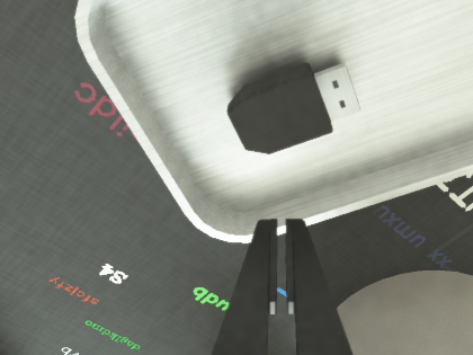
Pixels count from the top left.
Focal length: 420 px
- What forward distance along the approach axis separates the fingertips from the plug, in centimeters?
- Approx. 2.1 centimetres.
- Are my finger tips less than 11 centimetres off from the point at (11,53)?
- Yes.
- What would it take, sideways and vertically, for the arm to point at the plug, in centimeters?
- Correction is 0.3 centimetres right and 2.2 centimetres up.
